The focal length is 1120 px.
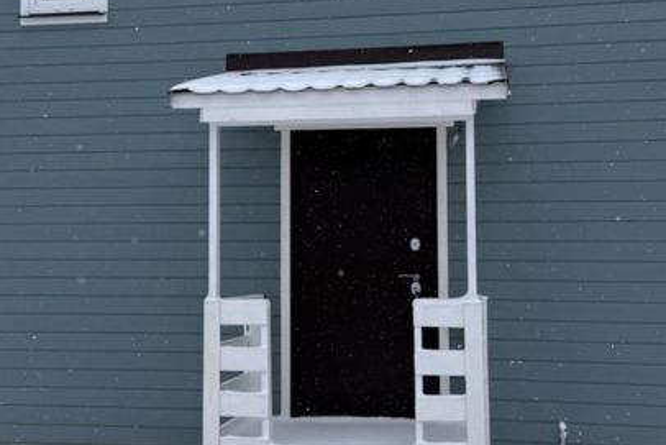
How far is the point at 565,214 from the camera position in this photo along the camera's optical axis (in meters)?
7.17

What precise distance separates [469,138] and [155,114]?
7.41 feet

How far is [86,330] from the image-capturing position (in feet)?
24.8

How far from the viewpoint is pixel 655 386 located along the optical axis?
277 inches

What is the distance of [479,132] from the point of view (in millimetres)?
7282

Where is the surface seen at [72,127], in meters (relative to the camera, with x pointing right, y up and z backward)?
(-1.79, 0.65, -7.63)

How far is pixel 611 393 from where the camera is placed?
23.2 feet

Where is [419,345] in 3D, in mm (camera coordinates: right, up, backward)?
(465, -671, -6222)

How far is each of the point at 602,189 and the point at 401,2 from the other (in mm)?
1757

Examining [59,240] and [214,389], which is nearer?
[214,389]

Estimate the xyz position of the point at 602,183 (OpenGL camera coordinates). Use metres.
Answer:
(1.67, 0.25, -7.13)

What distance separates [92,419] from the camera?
7506mm

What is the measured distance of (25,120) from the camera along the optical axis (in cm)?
768

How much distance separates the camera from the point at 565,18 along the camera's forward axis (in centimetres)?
721

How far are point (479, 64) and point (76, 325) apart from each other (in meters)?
3.18

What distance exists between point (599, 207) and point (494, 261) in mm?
725

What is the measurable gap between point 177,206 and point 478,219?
198cm

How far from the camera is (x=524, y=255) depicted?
7.19 m

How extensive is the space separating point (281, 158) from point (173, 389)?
1.69 metres
